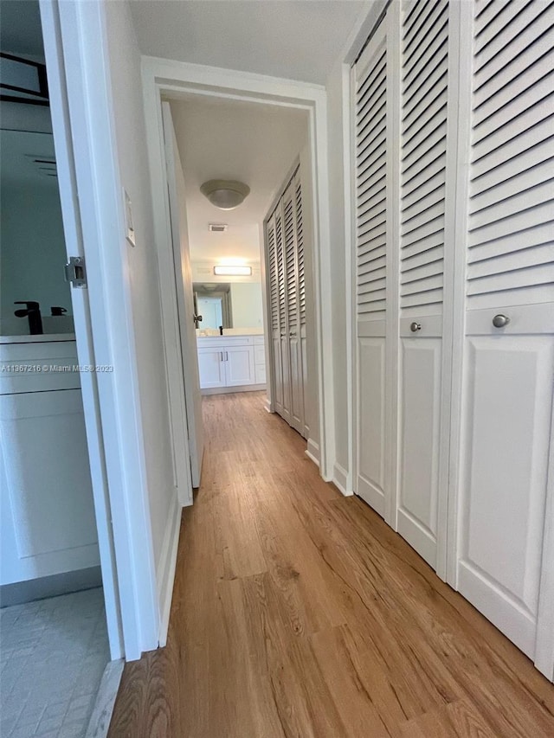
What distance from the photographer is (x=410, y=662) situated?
0.82 meters

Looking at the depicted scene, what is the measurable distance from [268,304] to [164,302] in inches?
75.1

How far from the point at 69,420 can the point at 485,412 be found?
1308 millimetres

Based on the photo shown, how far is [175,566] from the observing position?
122cm

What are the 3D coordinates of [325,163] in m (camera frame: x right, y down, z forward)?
(0.27, -1.13, 1.70)

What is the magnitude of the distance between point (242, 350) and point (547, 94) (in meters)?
4.19

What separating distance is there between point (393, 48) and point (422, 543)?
1.85 metres

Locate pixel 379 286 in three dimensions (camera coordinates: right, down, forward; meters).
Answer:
(0.45, -0.36, 1.35)

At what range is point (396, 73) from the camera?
3.72ft

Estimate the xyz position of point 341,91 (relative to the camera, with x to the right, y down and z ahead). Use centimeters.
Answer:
(31, -132, 147)

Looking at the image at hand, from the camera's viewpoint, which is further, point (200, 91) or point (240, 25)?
point (200, 91)

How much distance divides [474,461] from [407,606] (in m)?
0.51

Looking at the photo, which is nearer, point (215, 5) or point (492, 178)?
point (492, 178)

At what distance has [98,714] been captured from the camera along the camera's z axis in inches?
28.7

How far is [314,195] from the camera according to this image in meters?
1.72

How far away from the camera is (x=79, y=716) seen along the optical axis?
0.74 m

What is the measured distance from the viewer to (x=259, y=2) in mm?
1189

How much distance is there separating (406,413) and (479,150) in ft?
2.86

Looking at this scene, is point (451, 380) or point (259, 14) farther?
point (259, 14)

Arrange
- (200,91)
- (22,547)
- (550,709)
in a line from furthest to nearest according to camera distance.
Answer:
(200,91) → (22,547) → (550,709)

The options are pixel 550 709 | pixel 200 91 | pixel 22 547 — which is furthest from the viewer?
pixel 200 91

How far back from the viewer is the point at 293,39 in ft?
4.45

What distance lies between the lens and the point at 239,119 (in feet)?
6.40
